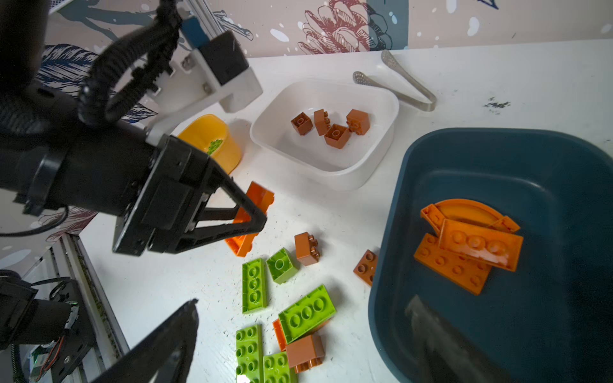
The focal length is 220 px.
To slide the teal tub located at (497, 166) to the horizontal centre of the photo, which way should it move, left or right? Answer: left
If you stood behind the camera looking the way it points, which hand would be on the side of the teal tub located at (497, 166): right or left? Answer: right
